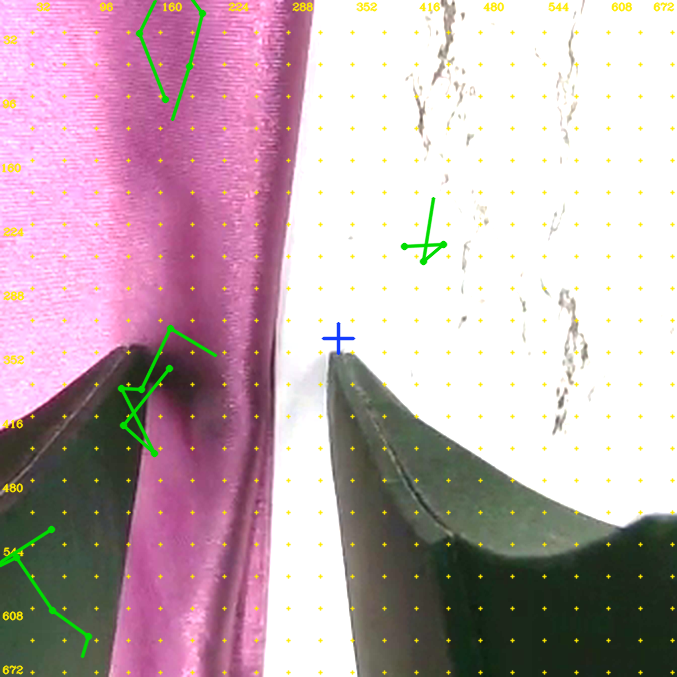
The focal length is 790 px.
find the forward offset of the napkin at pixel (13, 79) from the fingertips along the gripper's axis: about 3.4 centimeters
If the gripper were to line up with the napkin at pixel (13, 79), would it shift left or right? left
